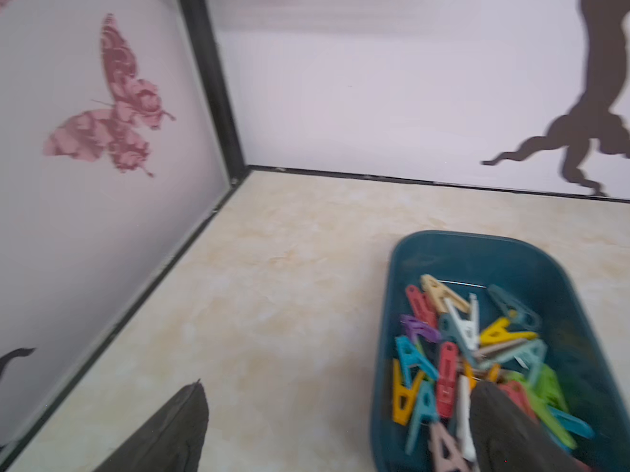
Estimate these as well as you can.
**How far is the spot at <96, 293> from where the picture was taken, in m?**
roughly 0.397m

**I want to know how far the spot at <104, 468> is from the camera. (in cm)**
roughly 6.7cm

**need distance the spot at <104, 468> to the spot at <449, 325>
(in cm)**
roughly 29.8cm

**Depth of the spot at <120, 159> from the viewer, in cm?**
roughly 41.4cm

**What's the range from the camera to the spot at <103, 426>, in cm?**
roughly 29.0cm

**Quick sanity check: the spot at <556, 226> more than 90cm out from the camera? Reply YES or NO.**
NO

